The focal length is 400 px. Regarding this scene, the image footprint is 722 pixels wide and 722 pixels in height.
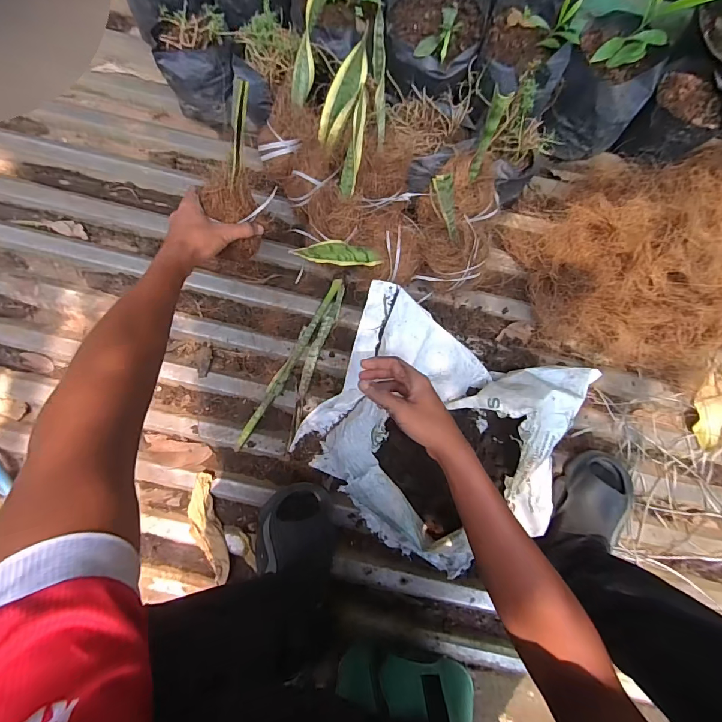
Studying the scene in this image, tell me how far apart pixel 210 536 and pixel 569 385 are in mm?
610

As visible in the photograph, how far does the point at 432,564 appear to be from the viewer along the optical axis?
648 mm

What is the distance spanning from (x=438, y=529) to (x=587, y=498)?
9.34 inches

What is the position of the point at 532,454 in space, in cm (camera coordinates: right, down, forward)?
(25.5, 14.0, 58.9)

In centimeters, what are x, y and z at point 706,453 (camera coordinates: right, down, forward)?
(58.7, 15.7, 67.2)

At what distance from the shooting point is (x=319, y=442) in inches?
25.67

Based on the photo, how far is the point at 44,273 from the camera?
67.7 cm

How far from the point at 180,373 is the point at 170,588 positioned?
341mm

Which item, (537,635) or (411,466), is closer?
(537,635)

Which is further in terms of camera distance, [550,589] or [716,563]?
[716,563]

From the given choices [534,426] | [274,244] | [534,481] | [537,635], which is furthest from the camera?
[274,244]

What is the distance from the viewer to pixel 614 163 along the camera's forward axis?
2.318 ft

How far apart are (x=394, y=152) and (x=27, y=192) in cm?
64.4

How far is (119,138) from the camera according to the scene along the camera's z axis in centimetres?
71.5

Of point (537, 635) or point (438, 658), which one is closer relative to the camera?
point (537, 635)

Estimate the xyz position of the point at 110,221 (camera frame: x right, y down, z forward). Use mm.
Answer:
(-442, -245, 695)

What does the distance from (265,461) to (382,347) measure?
0.283 meters

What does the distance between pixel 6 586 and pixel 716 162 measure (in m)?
0.987

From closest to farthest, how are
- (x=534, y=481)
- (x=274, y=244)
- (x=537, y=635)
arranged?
(x=537, y=635) → (x=534, y=481) → (x=274, y=244)

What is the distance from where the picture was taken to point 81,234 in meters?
0.691

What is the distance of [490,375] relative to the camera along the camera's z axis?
0.660m

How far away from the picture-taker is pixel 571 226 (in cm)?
64.1

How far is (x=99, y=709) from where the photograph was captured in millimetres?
173
